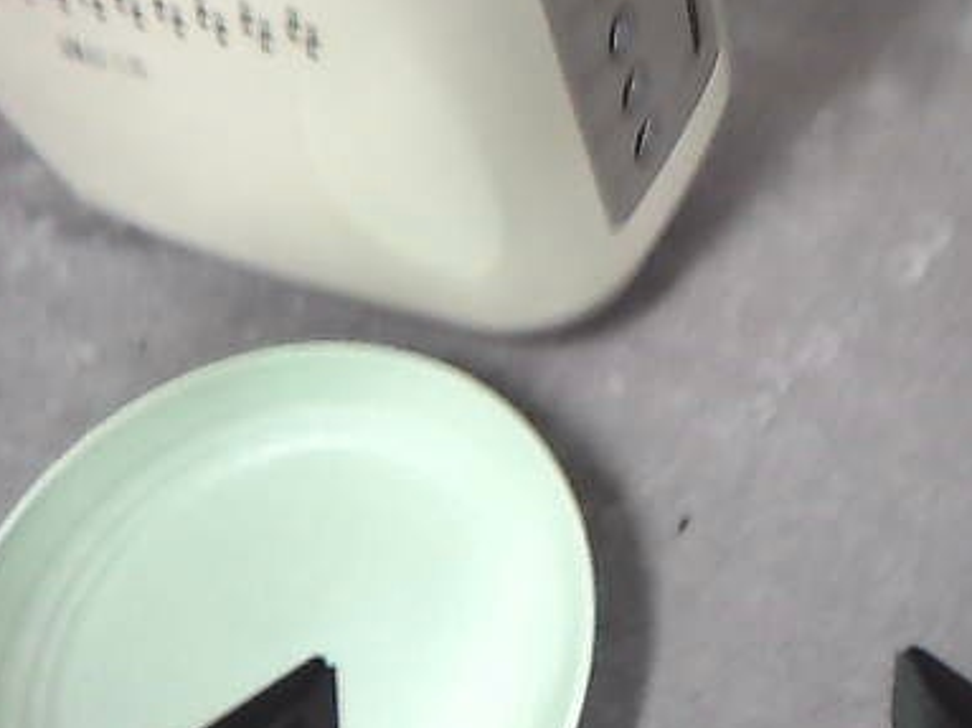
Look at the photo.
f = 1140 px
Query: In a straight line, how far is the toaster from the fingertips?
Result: approx. 8 in
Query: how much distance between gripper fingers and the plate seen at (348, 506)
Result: approx. 10 in
